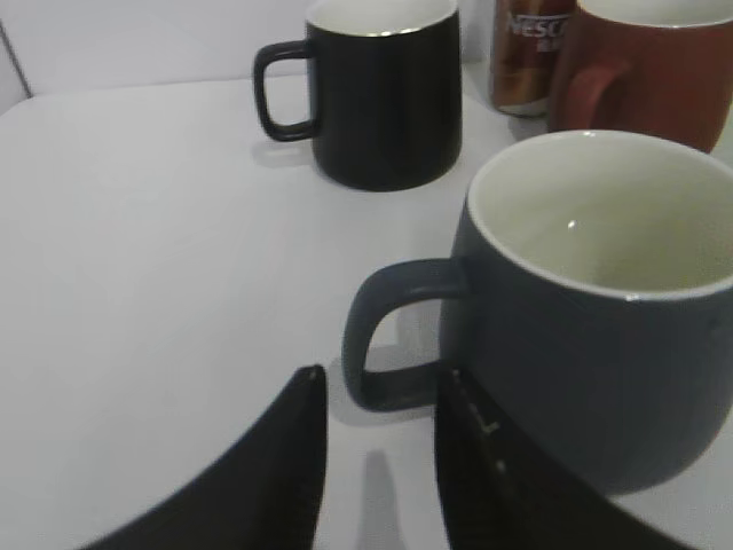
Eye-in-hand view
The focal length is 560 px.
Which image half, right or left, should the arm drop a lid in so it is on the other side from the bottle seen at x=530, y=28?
Left.
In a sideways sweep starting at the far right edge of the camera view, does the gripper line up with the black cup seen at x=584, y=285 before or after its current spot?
Before.
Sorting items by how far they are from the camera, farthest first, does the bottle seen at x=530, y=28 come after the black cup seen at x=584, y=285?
No.
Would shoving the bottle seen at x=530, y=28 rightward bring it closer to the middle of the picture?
No.
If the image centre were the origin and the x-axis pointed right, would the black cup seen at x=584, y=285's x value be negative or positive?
Positive.
